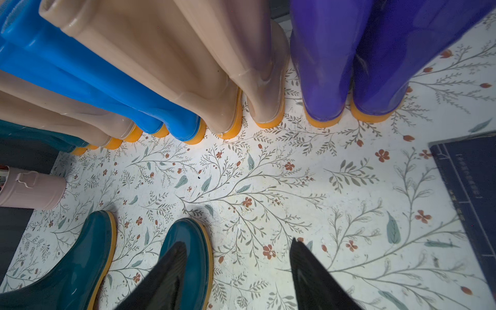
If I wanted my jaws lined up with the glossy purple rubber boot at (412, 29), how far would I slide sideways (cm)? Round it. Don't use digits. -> Right: fourteen centimetres
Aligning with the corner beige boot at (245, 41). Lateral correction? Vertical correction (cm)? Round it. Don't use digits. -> Right: zero centimetres / up: ten centimetres
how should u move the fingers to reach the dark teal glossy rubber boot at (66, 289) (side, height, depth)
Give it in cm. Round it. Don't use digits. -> Left: thirty-one centimetres / down: twenty-five centimetres / forward: eleven centimetres
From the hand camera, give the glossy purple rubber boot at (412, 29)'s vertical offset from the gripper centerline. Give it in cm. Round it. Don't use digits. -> Up: eleven centimetres
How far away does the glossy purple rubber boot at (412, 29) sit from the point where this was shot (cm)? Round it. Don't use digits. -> Fourteen centimetres
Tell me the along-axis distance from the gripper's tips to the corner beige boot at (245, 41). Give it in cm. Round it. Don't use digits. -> Thirteen centimetres
